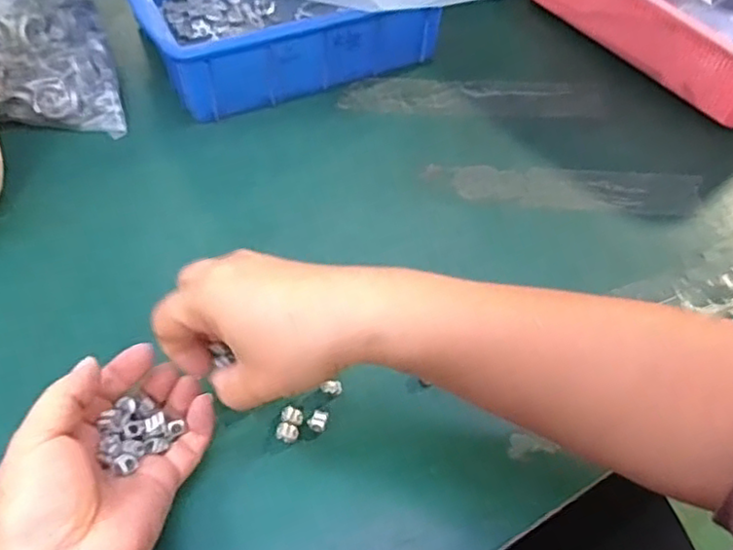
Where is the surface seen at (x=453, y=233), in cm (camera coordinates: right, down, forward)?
(6.4, -3.0, 45.9)

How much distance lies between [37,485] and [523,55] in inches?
21.40

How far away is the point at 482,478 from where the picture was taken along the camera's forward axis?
0.36m

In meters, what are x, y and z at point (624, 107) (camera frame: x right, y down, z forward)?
(0.225, -0.145, 0.545)

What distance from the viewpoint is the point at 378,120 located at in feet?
1.71

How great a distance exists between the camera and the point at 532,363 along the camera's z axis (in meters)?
0.26

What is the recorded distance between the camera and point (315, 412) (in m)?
0.37

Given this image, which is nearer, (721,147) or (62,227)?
(62,227)

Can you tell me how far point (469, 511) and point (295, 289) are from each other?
0.562 feet

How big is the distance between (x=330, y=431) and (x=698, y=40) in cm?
41.8

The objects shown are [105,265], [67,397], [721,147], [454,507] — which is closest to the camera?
[67,397]

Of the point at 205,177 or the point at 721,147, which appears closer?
the point at 205,177

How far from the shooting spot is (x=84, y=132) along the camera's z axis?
49.6cm

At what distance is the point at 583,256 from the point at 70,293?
35.5 cm

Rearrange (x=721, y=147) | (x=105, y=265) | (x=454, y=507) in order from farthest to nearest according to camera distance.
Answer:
(x=721, y=147), (x=105, y=265), (x=454, y=507)

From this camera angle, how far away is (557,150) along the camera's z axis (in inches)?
20.33

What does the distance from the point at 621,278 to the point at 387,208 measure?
178 millimetres

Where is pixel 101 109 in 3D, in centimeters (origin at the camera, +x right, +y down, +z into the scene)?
(-19.9, -12.4, 49.1)

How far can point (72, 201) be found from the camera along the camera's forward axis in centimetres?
46.2

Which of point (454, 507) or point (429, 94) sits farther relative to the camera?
point (429, 94)

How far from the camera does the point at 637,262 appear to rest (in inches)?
18.10

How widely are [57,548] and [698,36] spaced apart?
54.3cm

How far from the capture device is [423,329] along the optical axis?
0.27 m
